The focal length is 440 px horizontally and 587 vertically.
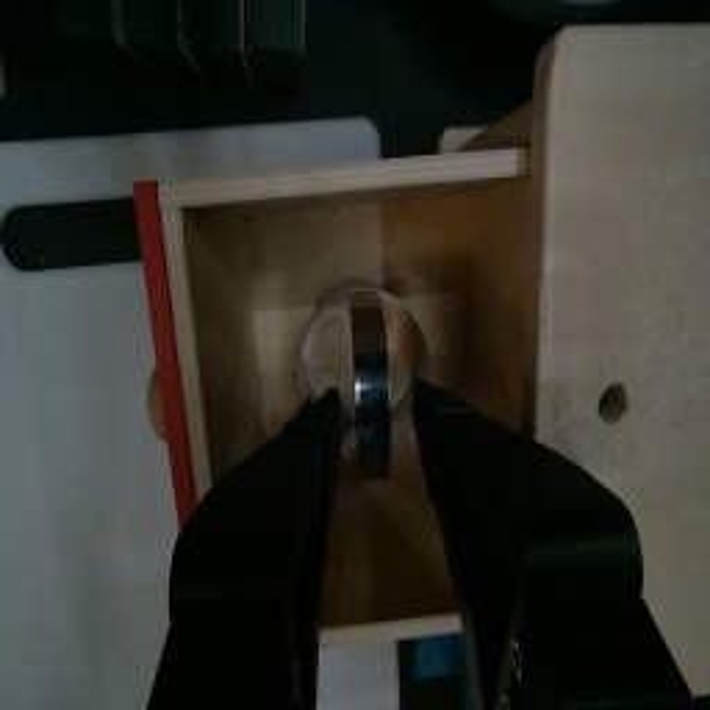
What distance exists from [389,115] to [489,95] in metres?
0.052

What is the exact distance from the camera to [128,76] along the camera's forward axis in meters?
0.209

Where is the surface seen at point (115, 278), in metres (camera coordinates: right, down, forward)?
(-0.124, -0.030, 0.223)

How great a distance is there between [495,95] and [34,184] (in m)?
0.233

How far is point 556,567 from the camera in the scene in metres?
0.071

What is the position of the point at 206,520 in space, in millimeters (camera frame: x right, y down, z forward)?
(-27, 22, 78)

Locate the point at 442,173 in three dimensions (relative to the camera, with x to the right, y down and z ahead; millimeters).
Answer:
(26, -40, 126)

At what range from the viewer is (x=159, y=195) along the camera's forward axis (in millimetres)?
124

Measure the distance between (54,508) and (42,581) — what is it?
3.3cm

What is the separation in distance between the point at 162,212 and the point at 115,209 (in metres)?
0.114

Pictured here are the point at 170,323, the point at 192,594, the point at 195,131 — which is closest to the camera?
the point at 192,594

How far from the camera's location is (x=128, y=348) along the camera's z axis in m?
0.228

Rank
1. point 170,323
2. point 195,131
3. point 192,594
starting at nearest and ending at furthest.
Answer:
point 192,594, point 170,323, point 195,131

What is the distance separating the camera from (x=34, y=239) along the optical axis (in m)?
0.215

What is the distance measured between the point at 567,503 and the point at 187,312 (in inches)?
4.21

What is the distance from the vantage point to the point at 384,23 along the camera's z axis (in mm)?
215

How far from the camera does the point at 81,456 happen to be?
0.232m

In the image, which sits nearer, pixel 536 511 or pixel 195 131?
pixel 536 511

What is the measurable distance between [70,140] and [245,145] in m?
0.085

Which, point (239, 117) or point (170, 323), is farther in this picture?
point (239, 117)

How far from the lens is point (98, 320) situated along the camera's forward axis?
0.739ft

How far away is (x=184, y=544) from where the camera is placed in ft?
0.241

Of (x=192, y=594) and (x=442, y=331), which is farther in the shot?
(x=442, y=331)
